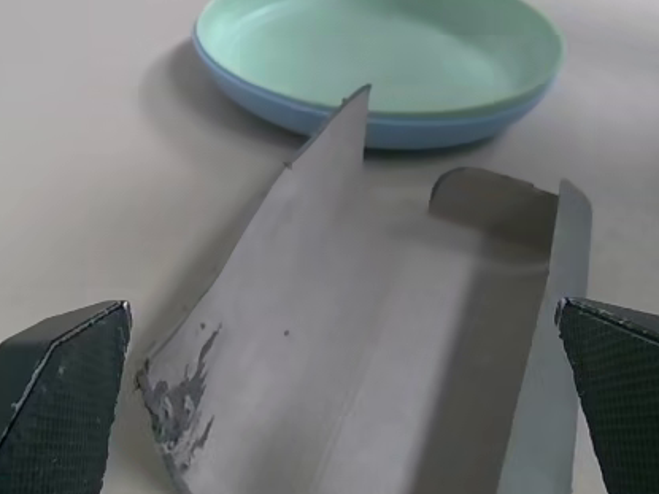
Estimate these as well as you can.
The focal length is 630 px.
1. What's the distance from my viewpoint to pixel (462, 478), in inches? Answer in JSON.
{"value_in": 6.3}
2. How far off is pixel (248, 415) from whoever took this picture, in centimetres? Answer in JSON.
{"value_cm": 16.4}
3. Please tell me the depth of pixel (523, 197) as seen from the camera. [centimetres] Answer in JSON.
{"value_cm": 22.3}
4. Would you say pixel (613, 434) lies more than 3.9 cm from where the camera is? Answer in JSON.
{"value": true}
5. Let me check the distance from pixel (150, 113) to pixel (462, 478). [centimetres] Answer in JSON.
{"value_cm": 20.9}
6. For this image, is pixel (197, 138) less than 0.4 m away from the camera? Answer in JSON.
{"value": true}
